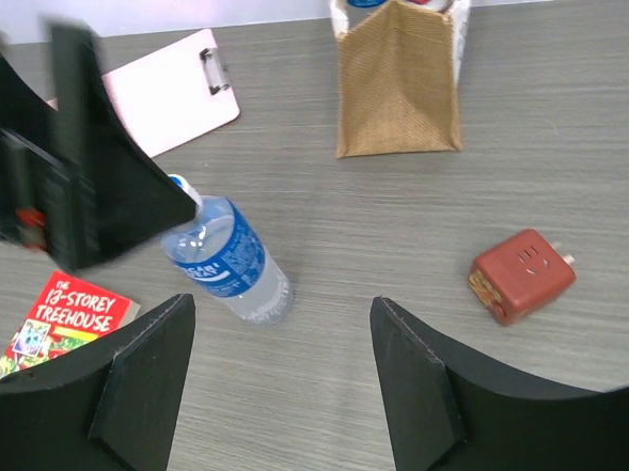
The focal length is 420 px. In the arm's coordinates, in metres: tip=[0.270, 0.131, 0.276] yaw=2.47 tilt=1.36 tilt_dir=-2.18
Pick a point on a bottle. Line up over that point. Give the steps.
Bottle: at (217, 248)
Spot straight below the gripper: (363, 406)
Gap right in the image ≈ -0.076 m
Gap up in the image ≈ 0.084 m
Image right, in the arm's axes = (cos(yaw), sin(yaw)) = (cos(2.47), sin(2.47)) = (-0.783, 0.622)
Image up, in the arm's axes = (-sin(yaw), cos(yaw)) = (-0.622, -0.783)
Move = gap right × image right + gap up × image up = -0.076 × (-0.783, 0.622) + 0.084 × (-0.622, -0.783) = (0.007, -0.113) m
New position = tip + move = (0.270, 0.131) + (0.007, -0.113) = (0.277, 0.018) m
Length of the move = √(0.007² + (-0.113)²) = 0.113 m
Lined up before moving (within 0.02 m)? 0.113 ≥ 0.02, so no
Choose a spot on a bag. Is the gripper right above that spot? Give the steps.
Bag: at (402, 56)
Spot straight below the gripper: (363, 406)
Gap right in the image ≈ 0.072 m
Gap up in the image ≈ 0.300 m
Image right, in the arm's axes = (cos(yaw), sin(yaw)) = (cos(2.47), sin(2.47)) = (-0.783, 0.622)
Image up, in the arm's axes = (-sin(yaw), cos(yaw)) = (-0.622, -0.783)
Move = gap right × image right + gap up × image up = 0.072 × (-0.783, 0.622) + 0.300 × (-0.622, -0.783) = (-0.243, -0.190) m
New position = tip + move = (0.270, 0.131) + (-0.243, -0.190) = (0.027, -0.059) m
Length of the move = √((-0.243)² + (-0.190)²) = 0.308 m
Lined up (within 0.02 m)? 0.308 ≥ 0.02, so no
